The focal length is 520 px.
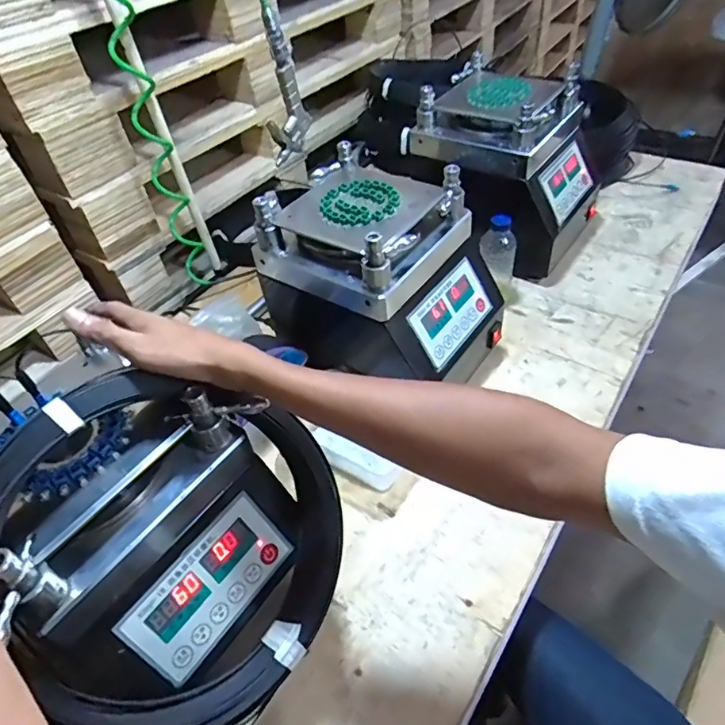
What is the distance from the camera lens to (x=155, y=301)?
1.086 meters

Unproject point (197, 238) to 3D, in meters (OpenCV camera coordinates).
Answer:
(-0.331, -0.250, 1.051)

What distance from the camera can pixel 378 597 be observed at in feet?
1.982

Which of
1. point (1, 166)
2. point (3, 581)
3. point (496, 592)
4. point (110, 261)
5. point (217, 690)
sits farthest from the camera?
point (110, 261)

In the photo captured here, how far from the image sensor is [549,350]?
0.855 m

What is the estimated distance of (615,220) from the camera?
43.28 inches

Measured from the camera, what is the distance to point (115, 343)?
42.2 centimetres

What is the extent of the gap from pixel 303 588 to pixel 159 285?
77.7cm

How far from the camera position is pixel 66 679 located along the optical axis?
1.364ft

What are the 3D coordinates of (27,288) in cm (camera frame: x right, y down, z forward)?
(-57.2, -12.7, 89.1)

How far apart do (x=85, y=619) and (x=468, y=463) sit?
1.053ft

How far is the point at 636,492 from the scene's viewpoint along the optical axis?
0.928 ft

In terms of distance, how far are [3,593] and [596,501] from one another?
0.391 meters

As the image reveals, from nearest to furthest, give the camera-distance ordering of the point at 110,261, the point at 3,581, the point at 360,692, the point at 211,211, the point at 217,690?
the point at 3,581 → the point at 217,690 → the point at 360,692 → the point at 110,261 → the point at 211,211

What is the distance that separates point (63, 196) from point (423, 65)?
102.1 cm

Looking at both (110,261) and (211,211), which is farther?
(211,211)

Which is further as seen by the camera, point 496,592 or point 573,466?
point 496,592

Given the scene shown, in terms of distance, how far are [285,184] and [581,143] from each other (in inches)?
26.23

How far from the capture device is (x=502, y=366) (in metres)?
0.839

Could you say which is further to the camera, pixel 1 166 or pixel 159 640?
pixel 1 166

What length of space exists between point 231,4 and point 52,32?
1.183 feet

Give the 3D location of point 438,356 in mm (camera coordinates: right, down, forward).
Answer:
(100, -8, 688)

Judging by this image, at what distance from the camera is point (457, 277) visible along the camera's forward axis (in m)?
0.727
